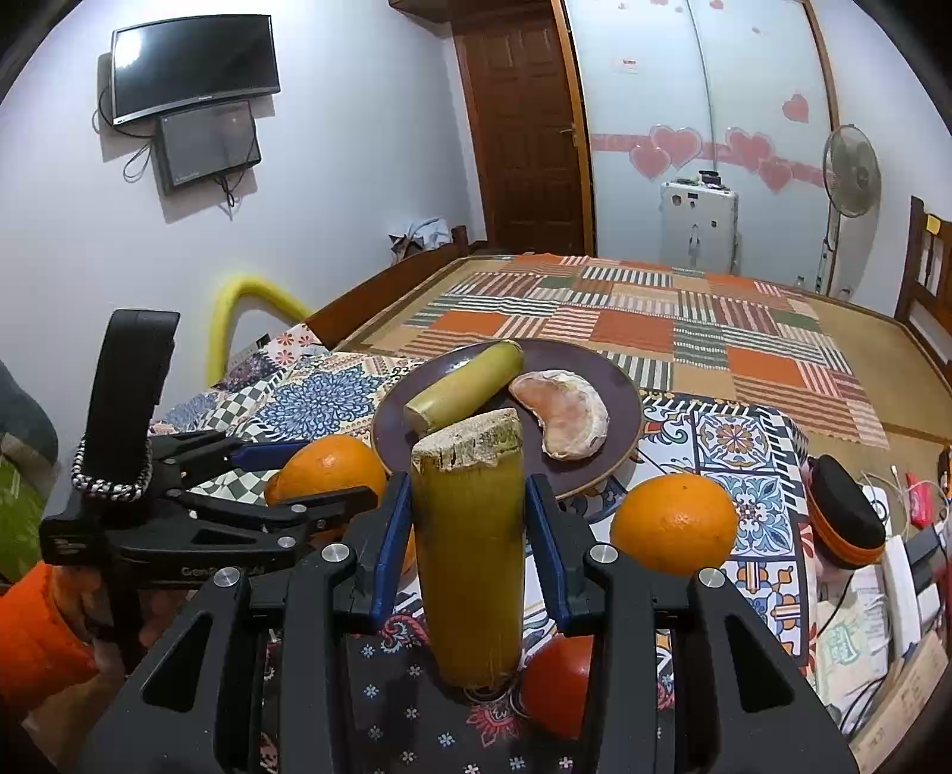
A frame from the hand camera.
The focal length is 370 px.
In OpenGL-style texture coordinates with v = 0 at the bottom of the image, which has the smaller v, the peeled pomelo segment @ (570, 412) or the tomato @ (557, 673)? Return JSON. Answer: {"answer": "the tomato"}
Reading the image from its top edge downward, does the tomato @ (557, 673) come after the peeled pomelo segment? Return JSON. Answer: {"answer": "yes"}
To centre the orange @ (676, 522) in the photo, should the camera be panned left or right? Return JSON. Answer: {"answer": "right"}
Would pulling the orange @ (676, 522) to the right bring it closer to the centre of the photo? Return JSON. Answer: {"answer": "no"}
